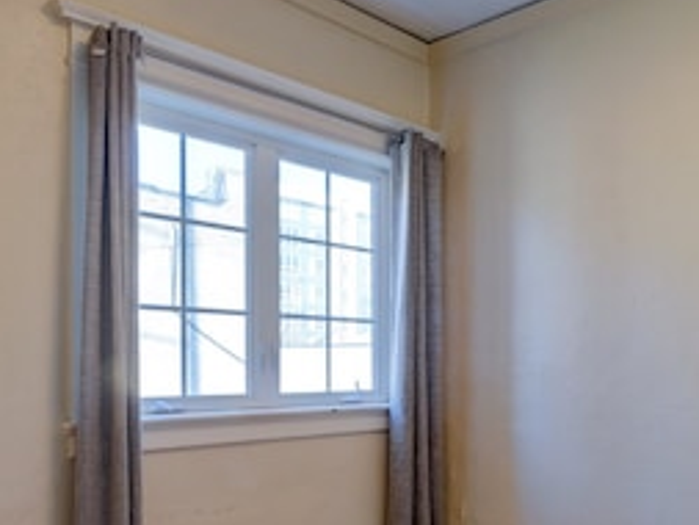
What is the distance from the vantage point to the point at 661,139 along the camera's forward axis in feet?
8.46

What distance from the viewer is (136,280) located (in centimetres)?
254

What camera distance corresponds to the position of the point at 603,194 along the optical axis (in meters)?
2.75

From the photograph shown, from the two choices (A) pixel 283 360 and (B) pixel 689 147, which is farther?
(A) pixel 283 360

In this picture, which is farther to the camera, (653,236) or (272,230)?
(272,230)

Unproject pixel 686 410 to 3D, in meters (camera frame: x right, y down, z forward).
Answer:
(1.20, 0.52, 2.37)

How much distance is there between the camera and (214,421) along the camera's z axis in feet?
8.99

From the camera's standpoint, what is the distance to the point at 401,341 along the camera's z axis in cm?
317

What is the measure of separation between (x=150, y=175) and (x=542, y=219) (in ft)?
4.78

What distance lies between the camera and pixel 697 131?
8.09 ft

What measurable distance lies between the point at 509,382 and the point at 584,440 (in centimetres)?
45

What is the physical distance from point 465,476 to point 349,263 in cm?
108

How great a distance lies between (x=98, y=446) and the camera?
2401 mm

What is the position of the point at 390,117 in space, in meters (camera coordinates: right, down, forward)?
(0.22, -0.61, 3.32)

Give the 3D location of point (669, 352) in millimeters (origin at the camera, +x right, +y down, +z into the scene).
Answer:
(1160, 317, 2445)

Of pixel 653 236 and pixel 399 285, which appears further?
pixel 399 285

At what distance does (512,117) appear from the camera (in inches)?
125

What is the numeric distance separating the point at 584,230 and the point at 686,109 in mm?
583

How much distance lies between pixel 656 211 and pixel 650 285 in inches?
10.8

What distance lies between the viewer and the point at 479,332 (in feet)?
10.5

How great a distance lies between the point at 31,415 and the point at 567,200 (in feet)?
6.54
